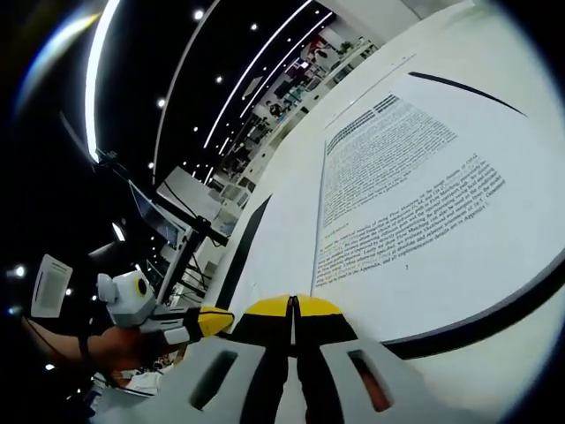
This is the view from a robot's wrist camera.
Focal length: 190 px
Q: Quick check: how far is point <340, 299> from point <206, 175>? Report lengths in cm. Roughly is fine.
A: I'd say 591 cm.
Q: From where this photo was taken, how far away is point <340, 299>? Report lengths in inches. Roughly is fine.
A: 4 in, roughly.
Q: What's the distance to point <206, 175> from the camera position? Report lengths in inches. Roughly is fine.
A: Point <206, 175> sits about 207 in away.
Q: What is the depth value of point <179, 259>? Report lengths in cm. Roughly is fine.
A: Around 44 cm.
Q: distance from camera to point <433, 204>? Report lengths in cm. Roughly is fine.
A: About 8 cm from the camera.
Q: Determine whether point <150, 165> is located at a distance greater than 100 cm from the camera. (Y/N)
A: Y
